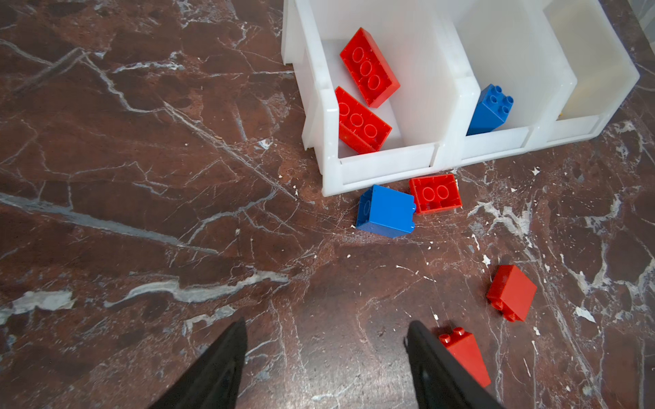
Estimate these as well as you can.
- what depth is the tilted red brick located at <512, 292> at
Use centimeters.
- ~22.1 centimetres
- what depth is the brown marble table located at <142, 177> at
Use centimeters.
- ~18.5 centimetres
- what depth is the tall red brick located at <464, 353> at
Use centimeters.
- ~19.5 centimetres
- what depth is the point at <286, 73> at
Use centimeters.
- ~24.0 centimetres
- what depth is the point at <141, 168> at
Use centimeters.
- ~18.7 centimetres
